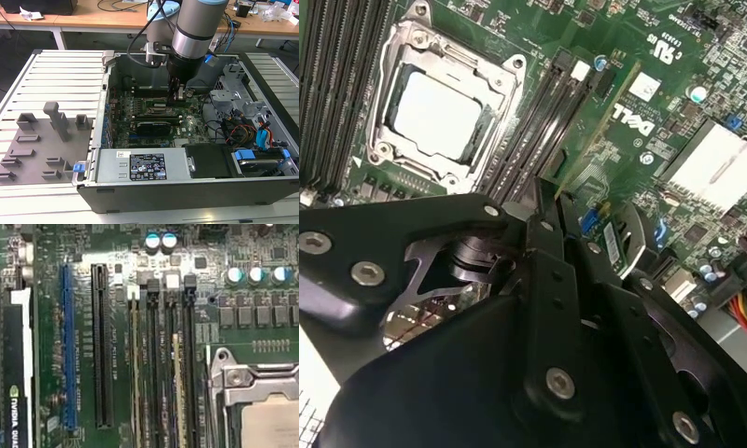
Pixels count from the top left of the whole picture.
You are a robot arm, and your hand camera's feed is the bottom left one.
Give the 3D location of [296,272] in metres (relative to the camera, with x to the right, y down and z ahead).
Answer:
(0.085, -0.037, 0.247)

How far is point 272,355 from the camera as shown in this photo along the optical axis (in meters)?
0.242

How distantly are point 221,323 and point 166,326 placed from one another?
31mm

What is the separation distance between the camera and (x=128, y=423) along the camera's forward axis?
236 mm

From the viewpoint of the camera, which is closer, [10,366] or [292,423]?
[10,366]

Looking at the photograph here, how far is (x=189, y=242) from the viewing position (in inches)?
9.75

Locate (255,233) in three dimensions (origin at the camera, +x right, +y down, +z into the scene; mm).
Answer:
(62, -60, 250)

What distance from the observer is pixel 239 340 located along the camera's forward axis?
24.3cm

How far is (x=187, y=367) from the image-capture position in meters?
0.237

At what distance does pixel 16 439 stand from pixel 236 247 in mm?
160

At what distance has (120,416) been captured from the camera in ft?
0.776

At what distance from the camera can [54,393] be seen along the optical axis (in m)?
0.195

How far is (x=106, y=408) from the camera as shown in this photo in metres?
0.236

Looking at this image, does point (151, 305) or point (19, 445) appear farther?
point (151, 305)

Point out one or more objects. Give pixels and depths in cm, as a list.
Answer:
- black graphics card (18, 397): 16.8 cm
- processor socket (280, 438): 23.1 cm

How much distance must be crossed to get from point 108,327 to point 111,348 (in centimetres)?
1.1

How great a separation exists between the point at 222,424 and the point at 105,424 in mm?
65
